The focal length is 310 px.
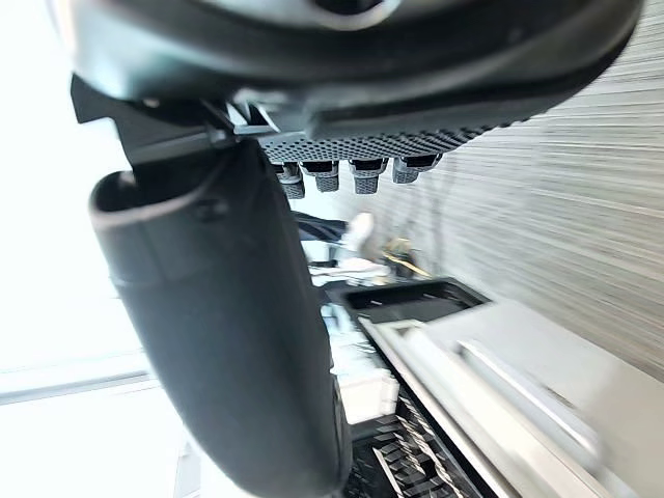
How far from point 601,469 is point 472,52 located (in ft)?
1.012

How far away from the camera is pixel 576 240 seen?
785 mm

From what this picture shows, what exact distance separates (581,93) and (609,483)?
86.1cm

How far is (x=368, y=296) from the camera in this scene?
0.477m

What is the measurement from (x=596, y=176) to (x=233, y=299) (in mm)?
939

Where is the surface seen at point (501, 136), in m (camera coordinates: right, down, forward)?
(0.508, -0.365, 0.976)

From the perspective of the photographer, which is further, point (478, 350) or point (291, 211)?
point (478, 350)

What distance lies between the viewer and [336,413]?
0.271 feet

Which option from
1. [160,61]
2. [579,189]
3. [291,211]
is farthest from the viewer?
[579,189]

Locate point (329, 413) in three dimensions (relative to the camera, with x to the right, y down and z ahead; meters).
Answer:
(-0.002, 0.039, 0.077)

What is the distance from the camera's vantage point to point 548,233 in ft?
2.801

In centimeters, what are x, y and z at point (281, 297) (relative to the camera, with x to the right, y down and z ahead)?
(-1.1, 0.8, 6.1)

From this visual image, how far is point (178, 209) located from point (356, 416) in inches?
28.64

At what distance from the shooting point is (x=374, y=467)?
0.584m

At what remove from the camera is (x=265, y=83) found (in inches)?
1.82

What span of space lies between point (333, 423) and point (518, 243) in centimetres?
102.2

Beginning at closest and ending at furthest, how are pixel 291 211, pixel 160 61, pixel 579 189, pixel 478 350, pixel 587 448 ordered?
1. pixel 160 61
2. pixel 291 211
3. pixel 587 448
4. pixel 478 350
5. pixel 579 189

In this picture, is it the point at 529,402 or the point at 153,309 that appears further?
the point at 529,402

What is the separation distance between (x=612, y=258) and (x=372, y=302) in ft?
2.059

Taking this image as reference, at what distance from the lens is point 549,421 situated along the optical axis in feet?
0.856

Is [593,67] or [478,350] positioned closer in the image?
[593,67]

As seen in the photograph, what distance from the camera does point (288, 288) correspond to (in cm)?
6.2

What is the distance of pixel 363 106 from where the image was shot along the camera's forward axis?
51 millimetres
